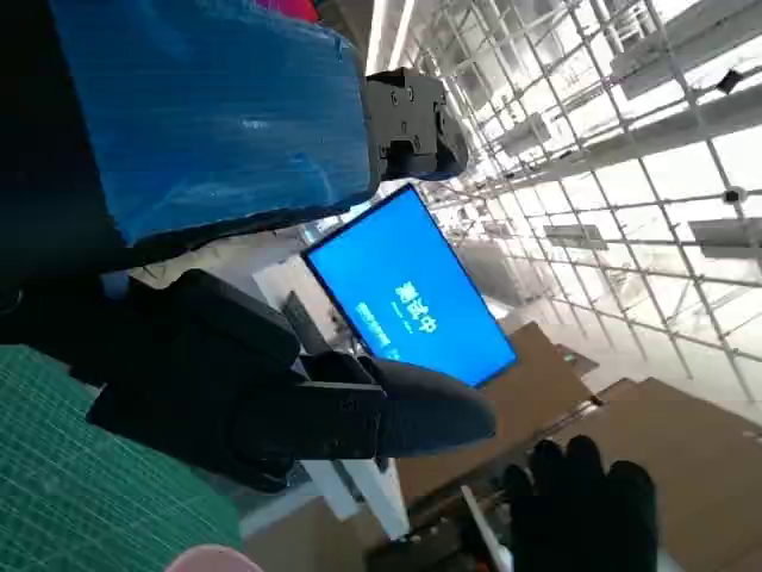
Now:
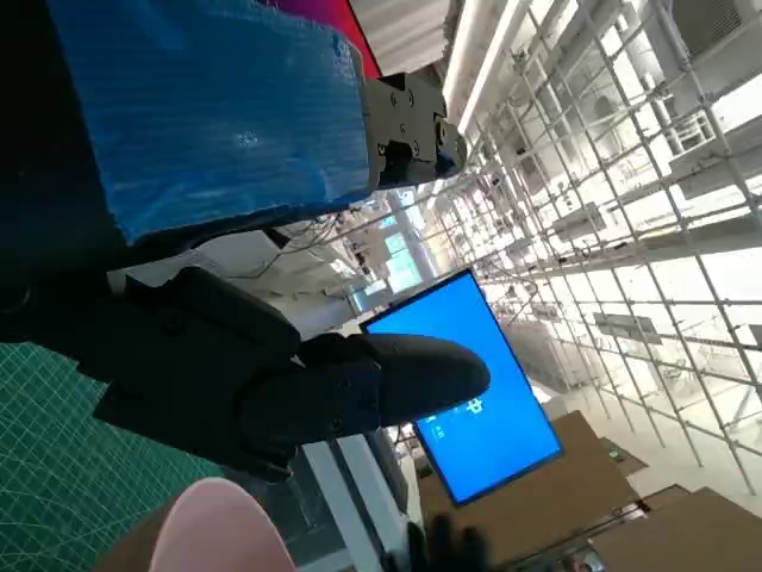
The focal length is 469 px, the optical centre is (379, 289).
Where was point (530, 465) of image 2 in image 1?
[488, 376]
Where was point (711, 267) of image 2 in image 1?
[652, 168]
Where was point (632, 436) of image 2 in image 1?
[584, 339]
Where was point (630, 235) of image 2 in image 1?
[574, 143]
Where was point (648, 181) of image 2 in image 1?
[590, 84]
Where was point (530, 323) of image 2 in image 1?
[483, 243]
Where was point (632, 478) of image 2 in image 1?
[585, 377]
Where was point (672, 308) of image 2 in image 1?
[616, 213]
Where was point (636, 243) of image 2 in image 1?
[580, 151]
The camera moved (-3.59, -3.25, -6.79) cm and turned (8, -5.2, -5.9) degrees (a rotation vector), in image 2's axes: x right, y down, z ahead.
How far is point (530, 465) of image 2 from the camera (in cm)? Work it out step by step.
Same point in image 1: (488, 376)
Lens distortion: small
Without the rotation = (488, 376) rotated by (-8, 5.2, 5.9) degrees = (525, 463)
Shift in x = 525 - 530 = -5 px, too small to triangulate
Depth by eye ≈ 126.8 cm
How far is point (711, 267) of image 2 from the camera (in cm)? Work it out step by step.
Same point in image 1: (652, 168)
Lens distortion: small
Without the rotation = (652, 168) rotated by (-8, 5.2, 5.9) degrees = (714, 262)
Shift in y = 262 - 267 = -5 px, too small to triangulate
Depth by eye ≈ 302.2 cm
